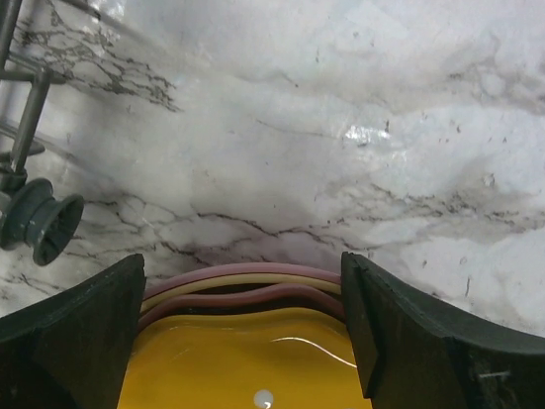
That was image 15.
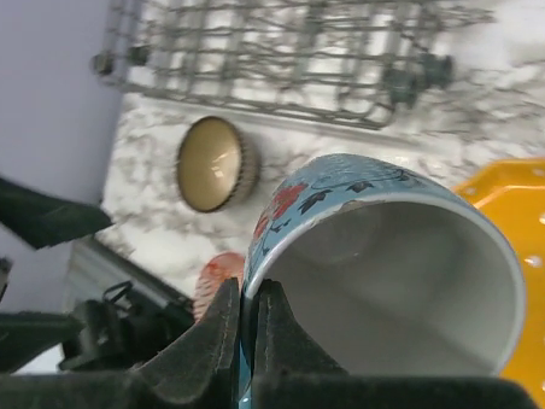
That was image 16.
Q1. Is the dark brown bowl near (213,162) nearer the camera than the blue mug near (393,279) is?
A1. no

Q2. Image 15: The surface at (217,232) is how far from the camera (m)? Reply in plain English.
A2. The camera sees the surface at (217,232) at a depth of 0.177 m.

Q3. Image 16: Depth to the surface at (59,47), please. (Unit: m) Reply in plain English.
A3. The depth of the surface at (59,47) is 0.729 m.

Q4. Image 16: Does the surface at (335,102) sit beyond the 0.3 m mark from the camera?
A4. yes

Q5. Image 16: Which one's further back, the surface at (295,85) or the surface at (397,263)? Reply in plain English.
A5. Between the surface at (295,85) and the surface at (397,263), the greater distance from the camera belongs to the surface at (295,85).

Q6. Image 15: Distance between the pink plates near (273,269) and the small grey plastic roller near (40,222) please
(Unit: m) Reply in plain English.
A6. Straight-line distance, the pink plates near (273,269) to the small grey plastic roller near (40,222): 0.086 m.

